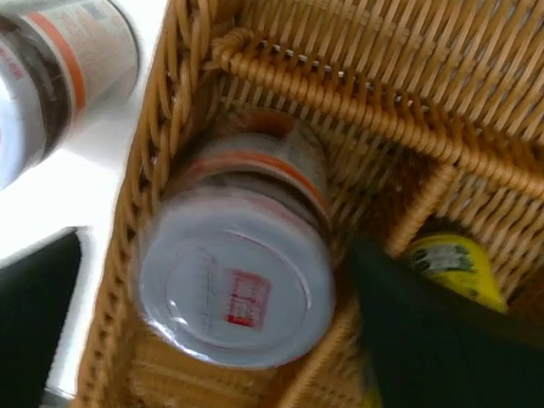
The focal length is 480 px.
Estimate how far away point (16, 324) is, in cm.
10.2
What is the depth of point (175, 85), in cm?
16.7
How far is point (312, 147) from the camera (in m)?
0.198
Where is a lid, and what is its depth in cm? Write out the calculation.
Position in the image: (233, 272)
Endpoints: (148, 243), (329, 316)
Span in the image = sqrt((329 - 148)^2 + (316 - 243)^2) = 195 px
Real span ≈ 5.9 cm
Depth = focal length * real span / span in the image = 480 * 5.9 / 195 = 14.5 cm
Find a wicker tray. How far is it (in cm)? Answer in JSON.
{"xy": [438, 28], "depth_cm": 19.0}
